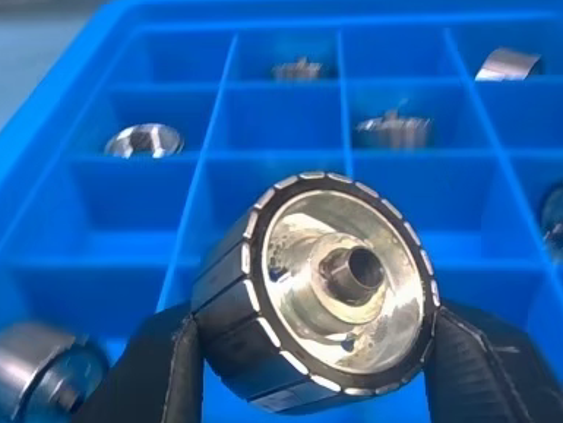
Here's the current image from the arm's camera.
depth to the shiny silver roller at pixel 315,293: 92 millimeters.
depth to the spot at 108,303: 169 millimeters.
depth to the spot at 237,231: 96 millimeters.
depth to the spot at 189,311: 99 millimeters.
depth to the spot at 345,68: 284 millimeters.
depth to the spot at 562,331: 142 millimeters.
